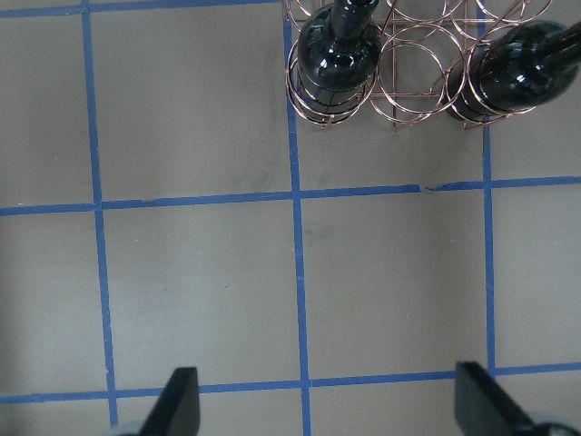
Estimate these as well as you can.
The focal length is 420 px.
From this vantage point, how far off is the basket @ column 417, row 74 (millimetres)? No need to be exact.
513 mm

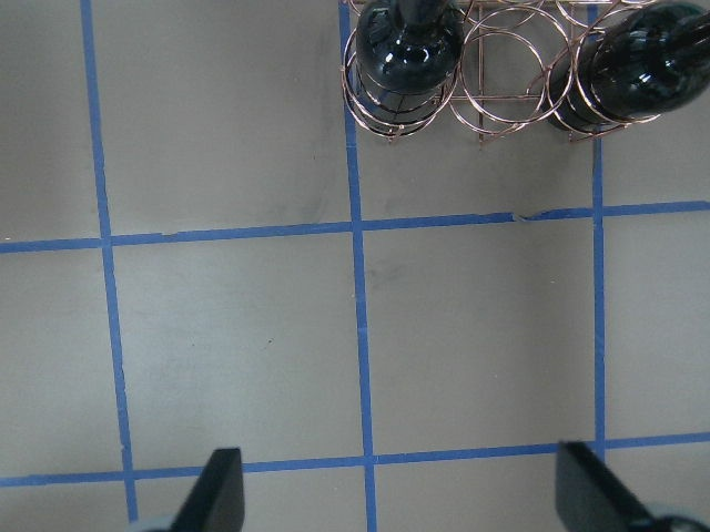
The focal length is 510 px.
From this vantage point, how far off is the basket @ column 498, row 79 (millimetres)? No need to be exact.
491 mm

